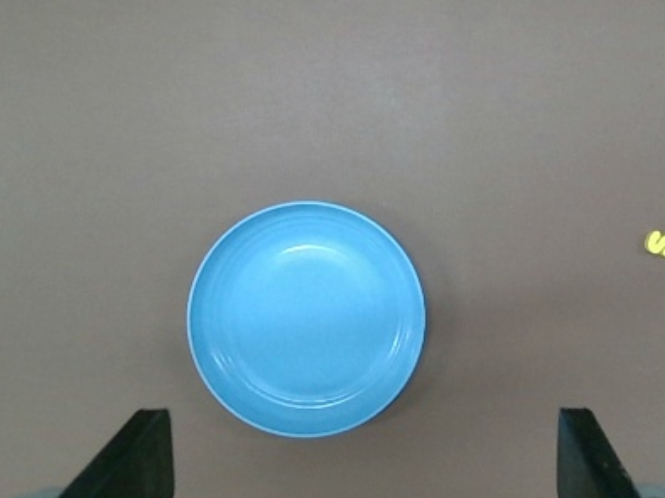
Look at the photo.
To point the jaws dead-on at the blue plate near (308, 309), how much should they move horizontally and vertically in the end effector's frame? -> 7.7 cm left / 8.9 cm down
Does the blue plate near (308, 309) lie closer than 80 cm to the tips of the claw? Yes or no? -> Yes
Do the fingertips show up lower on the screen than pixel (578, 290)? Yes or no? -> Yes
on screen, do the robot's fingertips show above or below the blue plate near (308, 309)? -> Below
